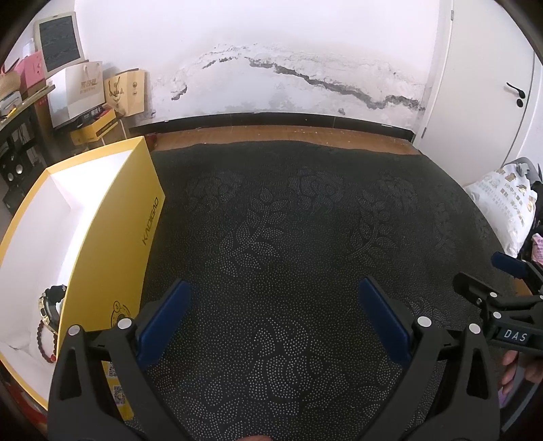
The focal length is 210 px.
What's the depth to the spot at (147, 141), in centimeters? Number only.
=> 118.0
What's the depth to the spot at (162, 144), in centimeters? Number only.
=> 128.6
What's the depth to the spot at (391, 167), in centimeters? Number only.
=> 37.9
